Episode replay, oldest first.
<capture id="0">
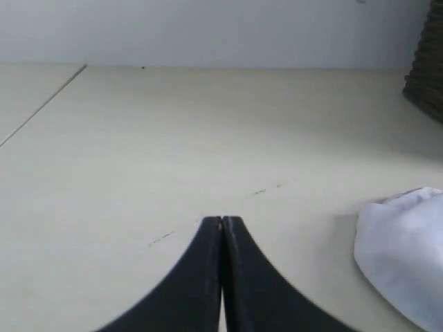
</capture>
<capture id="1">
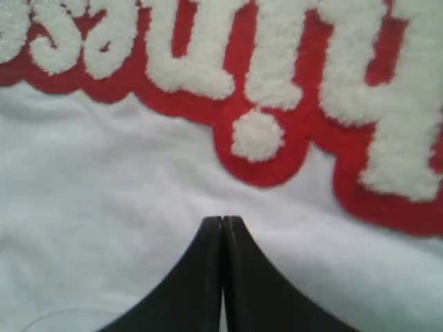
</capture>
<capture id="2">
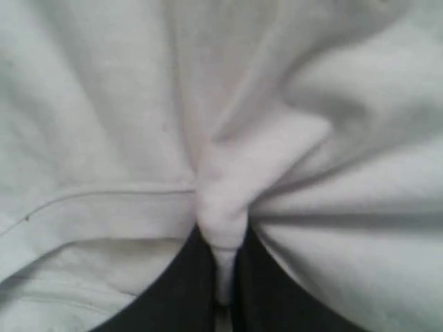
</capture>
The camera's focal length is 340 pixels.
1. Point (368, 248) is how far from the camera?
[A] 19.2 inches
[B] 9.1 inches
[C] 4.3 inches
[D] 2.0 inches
[C]
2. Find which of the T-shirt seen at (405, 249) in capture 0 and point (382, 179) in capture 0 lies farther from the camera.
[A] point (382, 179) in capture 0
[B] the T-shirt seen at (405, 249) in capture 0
[A]
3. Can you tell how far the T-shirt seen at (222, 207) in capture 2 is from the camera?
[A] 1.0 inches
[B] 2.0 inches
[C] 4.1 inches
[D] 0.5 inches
[C]
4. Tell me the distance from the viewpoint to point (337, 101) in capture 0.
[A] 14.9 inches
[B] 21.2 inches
[B]
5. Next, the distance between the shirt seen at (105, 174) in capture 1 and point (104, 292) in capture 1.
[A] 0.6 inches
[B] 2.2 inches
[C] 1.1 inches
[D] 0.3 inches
[B]
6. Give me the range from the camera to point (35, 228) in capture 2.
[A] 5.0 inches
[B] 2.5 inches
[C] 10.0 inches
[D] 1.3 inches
[A]
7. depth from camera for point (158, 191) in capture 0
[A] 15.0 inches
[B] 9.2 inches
[A]
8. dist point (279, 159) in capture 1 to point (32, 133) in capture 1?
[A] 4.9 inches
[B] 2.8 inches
[A]
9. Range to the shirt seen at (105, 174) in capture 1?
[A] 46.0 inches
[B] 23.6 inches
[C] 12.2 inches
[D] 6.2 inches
[D]
